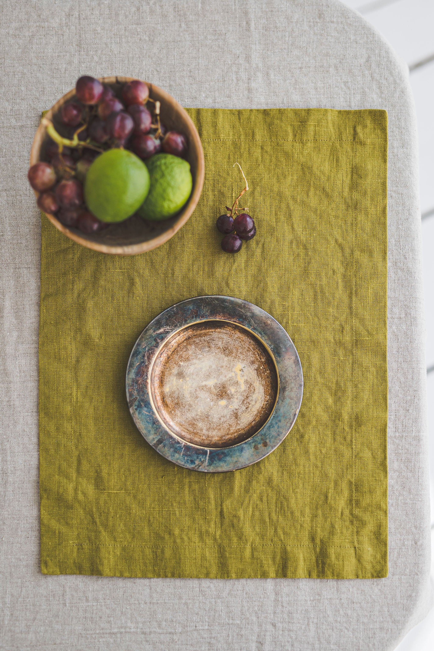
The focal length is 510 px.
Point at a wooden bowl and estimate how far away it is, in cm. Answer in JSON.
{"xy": [134, 225], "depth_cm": 45.9}
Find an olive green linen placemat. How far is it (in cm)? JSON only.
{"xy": [312, 307], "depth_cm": 54.2}
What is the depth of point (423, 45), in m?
0.697
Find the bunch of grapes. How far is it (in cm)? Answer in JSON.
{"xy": [92, 138], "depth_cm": 42.0}
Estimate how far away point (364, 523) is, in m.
0.539
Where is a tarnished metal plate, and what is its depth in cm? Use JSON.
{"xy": [214, 383], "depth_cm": 53.7}
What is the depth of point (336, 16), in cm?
53.7
